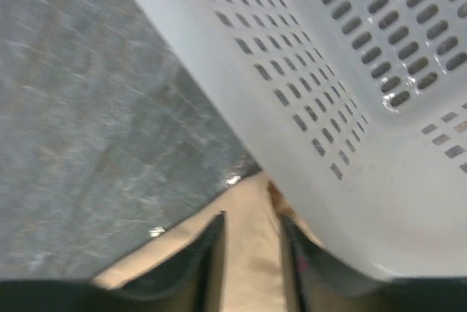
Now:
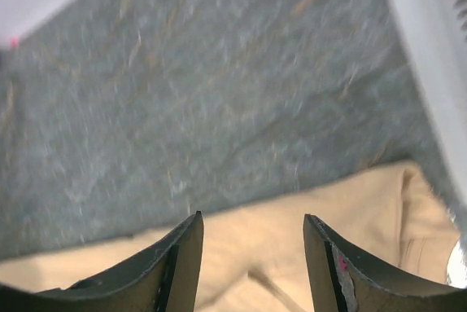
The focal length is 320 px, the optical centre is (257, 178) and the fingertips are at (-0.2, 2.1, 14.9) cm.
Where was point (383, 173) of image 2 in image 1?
[251, 185]
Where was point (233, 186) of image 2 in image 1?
[95, 240]
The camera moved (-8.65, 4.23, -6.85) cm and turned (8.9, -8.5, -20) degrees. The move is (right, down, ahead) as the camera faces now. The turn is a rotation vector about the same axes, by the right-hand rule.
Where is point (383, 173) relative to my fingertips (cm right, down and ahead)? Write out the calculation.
Same point in image 1: (251, 185)
Lens distortion: small
With the camera's turn undone = (251, 185) rotated by (-8.9, 8.5, 20) degrees = (287, 240)
Shift in x = 287 - 383 = -96 px
Pixels from centre = 287 - 257 = 30 px
Depth = (focal length * move right - pixels from centre * move ahead) / shift = (320 * (-8.65) - 30 * (-6.85)) / (-96) = (-2768 - (-205.5)) / (-96) = -2562.5 / (-96) = 26.7 cm
Right of the camera = (x - centre x) * depth / focal length = (383 - 257) * 26.7 / 320 = 10.5 cm
Down from the camera = (y - centre y) * depth / focal length = (173 - 178) * 26.7 / 320 = -0.4 cm
Offset = (right, down, depth) - fingertips = (10.5, -0.4, 26.7) - (-0.2, 2.1, 14.9) = (10.7, -2.5, 11.8) cm
Is that point where the fingertips would close? no
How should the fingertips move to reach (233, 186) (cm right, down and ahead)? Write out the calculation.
Same point in image 1: (95, 240)
Lens distortion: small
With the camera's turn undone = (95, 240) rotated by (-8.9, 8.5, 20) degrees = (127, 237)
Shift in x = 127 - 233 = -106 px
Pixels from centre = 127 - 257 = -130 px
Depth = (focal length * move right - pixels from centre * move ahead) / shift = (320 * (-8.65) - (-130) * (-6.85)) / (-106) = (-2768 - 890.5) / (-106) = -3658.5 / (-106) = 34.5 cm
Right of the camera = (x - centre x) * depth / focal length = (233 - 257) * 34.5 / 320 = -2.6 cm
Down from the camera = (y - centre y) * depth / focal length = (186 - 178) * 34.5 / 320 = 0.9 cm
Offset = (right, down, depth) - fingertips = (-2.6, 0.9, 34.5) - (-0.2, 2.1, 14.9) = (-2.4, -1.2, 19.6) cm
Is that point where the fingertips would close? no
